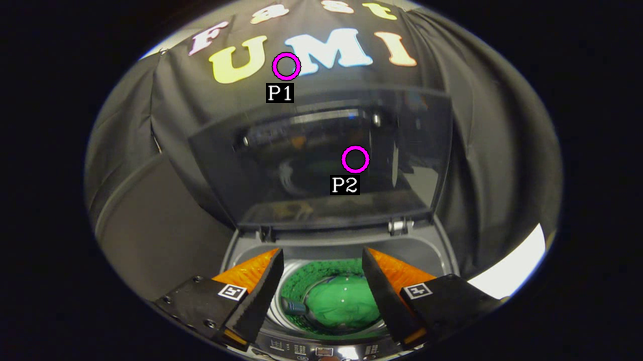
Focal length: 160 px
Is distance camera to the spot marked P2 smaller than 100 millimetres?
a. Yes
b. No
b. No
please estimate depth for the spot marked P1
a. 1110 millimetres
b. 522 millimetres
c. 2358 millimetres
b. 522 millimetres
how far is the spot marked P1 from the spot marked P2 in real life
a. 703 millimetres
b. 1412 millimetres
a. 703 millimetres
